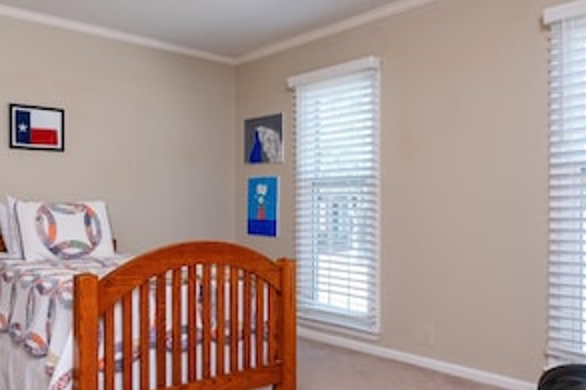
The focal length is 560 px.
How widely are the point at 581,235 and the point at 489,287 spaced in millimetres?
583

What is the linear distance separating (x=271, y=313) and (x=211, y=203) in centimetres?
235

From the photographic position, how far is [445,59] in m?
3.60

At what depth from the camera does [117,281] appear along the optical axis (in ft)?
6.95

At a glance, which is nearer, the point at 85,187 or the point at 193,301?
the point at 193,301

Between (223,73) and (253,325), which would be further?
(223,73)

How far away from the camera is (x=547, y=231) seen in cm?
315

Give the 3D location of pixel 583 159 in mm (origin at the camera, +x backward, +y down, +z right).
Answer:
(-3027, -182, 1470)

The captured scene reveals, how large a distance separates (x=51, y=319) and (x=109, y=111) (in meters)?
2.36

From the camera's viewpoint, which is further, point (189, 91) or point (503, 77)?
point (189, 91)

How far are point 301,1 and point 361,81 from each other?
28.0 inches

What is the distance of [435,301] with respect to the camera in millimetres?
3613

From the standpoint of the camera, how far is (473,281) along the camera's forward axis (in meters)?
3.45

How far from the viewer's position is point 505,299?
10.8ft

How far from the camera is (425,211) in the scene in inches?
145

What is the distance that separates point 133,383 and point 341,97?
8.79 feet

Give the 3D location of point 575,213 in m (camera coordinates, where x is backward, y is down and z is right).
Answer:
(-3.06, 0.10, 1.45)

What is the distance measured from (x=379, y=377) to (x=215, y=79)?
291 centimetres

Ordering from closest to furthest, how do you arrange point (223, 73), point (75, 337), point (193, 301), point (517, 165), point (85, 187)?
point (75, 337) < point (193, 301) < point (517, 165) < point (85, 187) < point (223, 73)

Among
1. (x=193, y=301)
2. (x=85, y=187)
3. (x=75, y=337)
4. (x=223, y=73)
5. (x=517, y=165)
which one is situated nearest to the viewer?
(x=75, y=337)

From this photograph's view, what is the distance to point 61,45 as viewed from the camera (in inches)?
158

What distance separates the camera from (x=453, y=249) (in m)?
3.54

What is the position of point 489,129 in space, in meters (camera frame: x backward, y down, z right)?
(-3.39, -0.38, 1.12)
